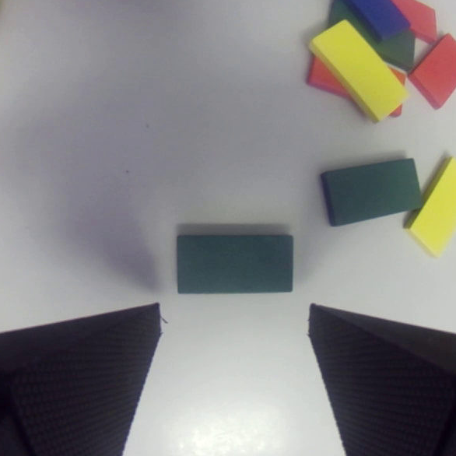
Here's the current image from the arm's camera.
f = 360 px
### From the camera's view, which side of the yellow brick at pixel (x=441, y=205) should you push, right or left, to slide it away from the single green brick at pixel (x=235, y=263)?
Left

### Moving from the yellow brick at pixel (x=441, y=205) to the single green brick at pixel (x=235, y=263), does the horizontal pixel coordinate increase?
No

